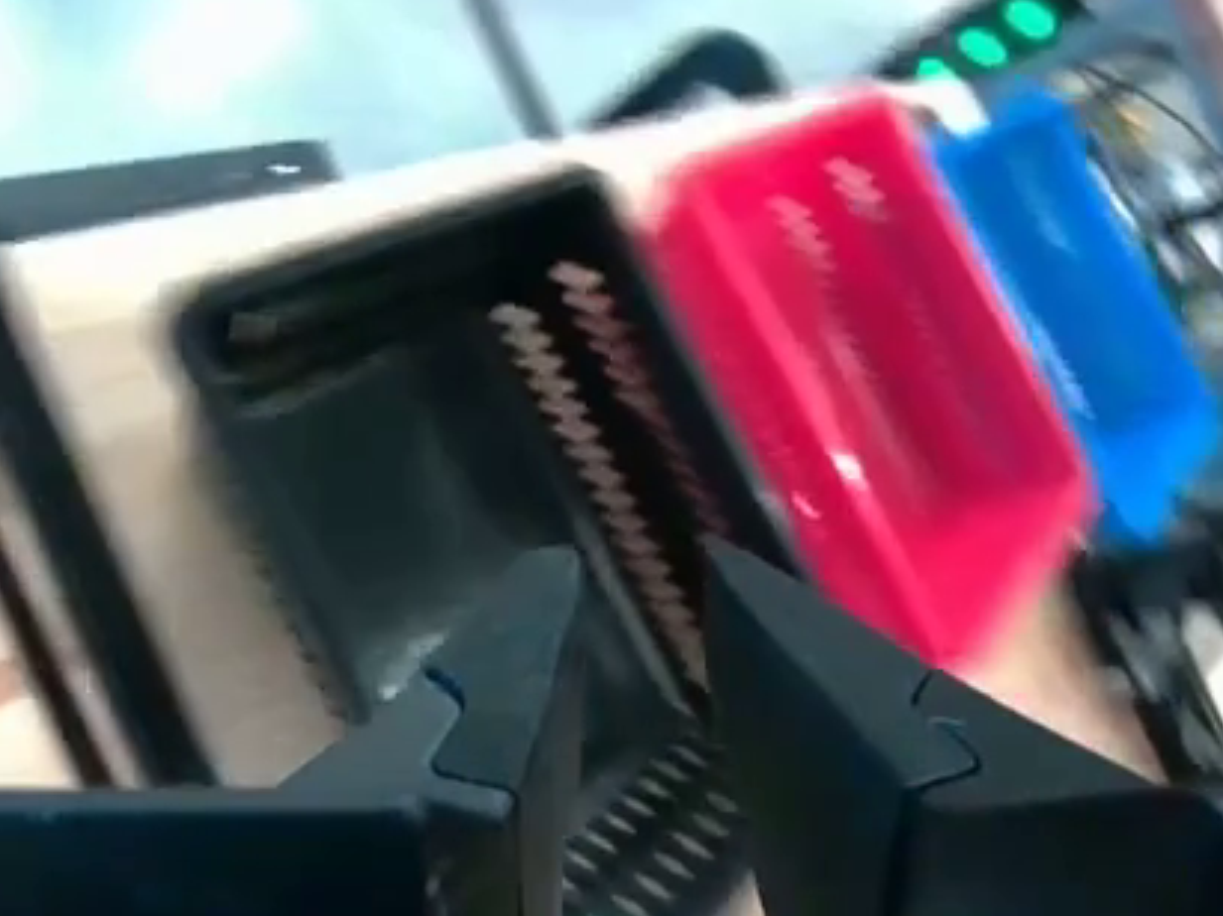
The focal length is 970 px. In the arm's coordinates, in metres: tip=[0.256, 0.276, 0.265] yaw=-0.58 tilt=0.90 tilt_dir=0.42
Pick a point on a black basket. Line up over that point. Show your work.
Black basket: pixel (418, 450)
Where the gripper would land: (277, 696)
Error right in the image ≈ 0.027 m
Error up in the image ≈ 0.062 m
Image right, in the arm's axes = (cos(yaw), sin(yaw)) = (cos(-0.58), sin(-0.58)) = (0.836, -0.548)
Image up, in the arm's axes = (-sin(yaw), cos(yaw)) = (0.548, 0.836)
Move = error right × image right + error up × image up = 0.027 × (0.836, -0.548) + 0.062 × (0.548, 0.836) = (0.057, 0.037) m
Goal = tip + move = (0.256, 0.276) + (0.057, 0.037) = (0.313, 0.313) m
Distance to move = √(0.057² + 0.037²) = 0.068 m
Lined up already (within 0.02 m)? 0.068 ≥ 0.02, so no
